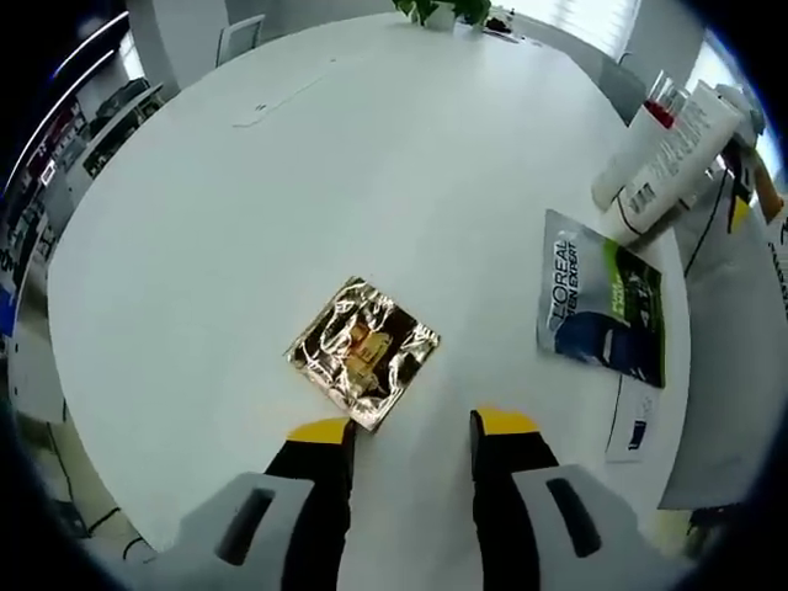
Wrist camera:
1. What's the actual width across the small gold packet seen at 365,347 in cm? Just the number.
6.1
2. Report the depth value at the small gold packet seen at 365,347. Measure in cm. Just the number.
13.6
